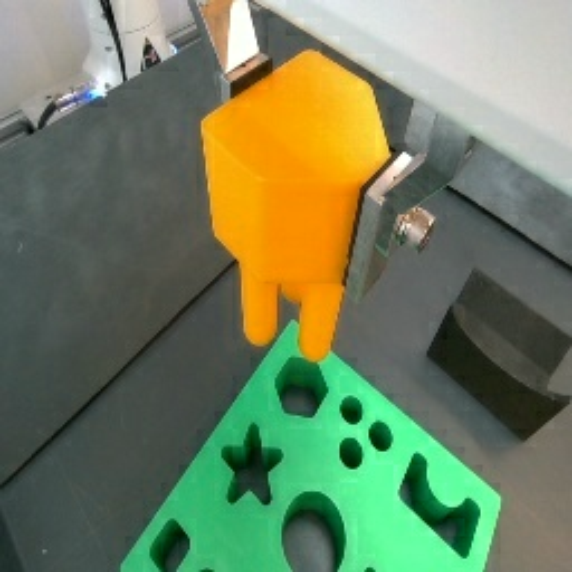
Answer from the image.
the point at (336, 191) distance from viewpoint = 11.3 cm
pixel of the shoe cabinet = no shoe cabinet in this image
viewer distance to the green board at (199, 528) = 29.0 cm
